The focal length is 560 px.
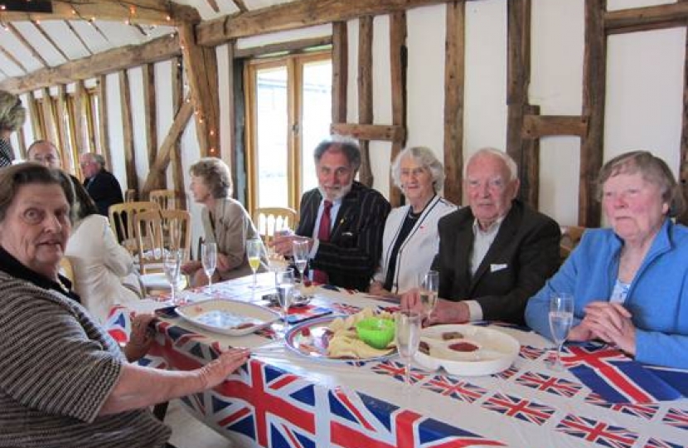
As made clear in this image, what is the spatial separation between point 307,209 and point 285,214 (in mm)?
1162

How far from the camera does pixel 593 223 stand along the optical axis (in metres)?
3.26

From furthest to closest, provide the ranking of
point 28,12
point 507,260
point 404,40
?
point 28,12 > point 404,40 > point 507,260

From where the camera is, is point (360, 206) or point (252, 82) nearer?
point (360, 206)

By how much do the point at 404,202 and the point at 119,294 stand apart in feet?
7.31

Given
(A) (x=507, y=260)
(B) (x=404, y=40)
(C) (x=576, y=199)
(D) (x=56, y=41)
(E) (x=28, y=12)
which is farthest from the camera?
(D) (x=56, y=41)

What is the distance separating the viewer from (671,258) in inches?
63.7

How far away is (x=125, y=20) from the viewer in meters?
5.45

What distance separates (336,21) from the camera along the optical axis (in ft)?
14.5

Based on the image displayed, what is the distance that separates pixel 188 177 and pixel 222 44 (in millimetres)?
1641

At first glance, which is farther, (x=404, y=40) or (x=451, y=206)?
(x=404, y=40)

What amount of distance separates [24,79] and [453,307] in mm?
9489

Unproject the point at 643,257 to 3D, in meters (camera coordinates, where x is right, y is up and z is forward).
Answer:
(0.93, -0.10, 1.73)

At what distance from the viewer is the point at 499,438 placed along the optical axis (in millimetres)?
1127

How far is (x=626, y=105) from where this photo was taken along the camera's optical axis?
3111 mm

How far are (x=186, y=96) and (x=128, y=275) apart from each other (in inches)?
142

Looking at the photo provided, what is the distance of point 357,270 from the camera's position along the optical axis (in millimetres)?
2785

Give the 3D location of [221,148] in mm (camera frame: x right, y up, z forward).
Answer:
(-1308, 802, 5953)

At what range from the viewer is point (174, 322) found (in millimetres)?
1939

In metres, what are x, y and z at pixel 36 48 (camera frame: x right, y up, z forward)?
(-4.42, 2.52, 8.02)

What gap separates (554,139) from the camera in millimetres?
3422

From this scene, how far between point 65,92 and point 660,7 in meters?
8.26

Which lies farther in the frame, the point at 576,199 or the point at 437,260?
the point at 576,199
